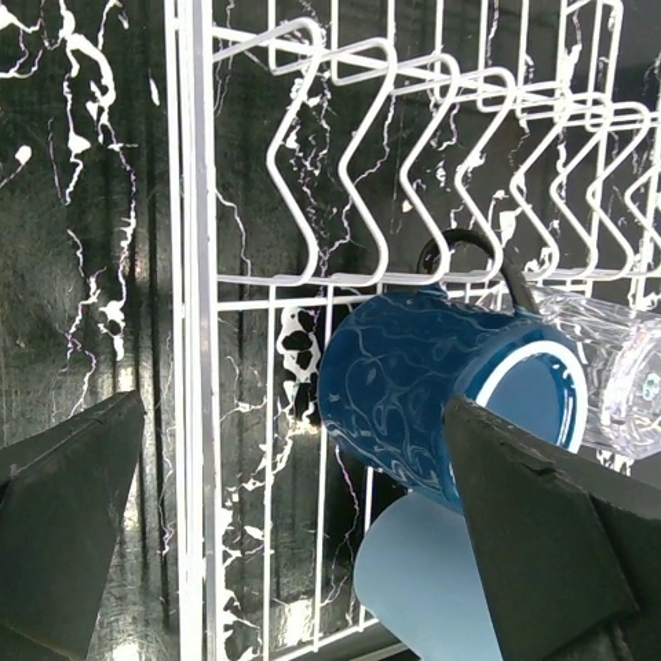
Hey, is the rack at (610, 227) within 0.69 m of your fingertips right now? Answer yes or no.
yes
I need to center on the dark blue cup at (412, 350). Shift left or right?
right
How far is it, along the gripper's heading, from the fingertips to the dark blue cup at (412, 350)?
approximately 0.053 m
